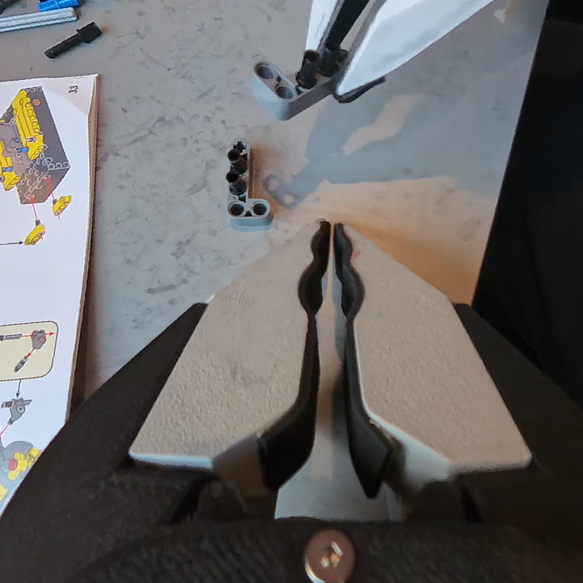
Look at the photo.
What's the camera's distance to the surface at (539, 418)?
6.8 cm
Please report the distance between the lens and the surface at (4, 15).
18.3 cm
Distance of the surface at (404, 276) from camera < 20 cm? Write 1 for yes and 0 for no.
1
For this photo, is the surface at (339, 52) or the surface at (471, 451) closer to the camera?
The surface at (471, 451)
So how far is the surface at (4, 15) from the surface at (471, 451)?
23.7 cm
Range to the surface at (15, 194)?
16.6 cm
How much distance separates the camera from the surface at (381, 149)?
15.6 cm
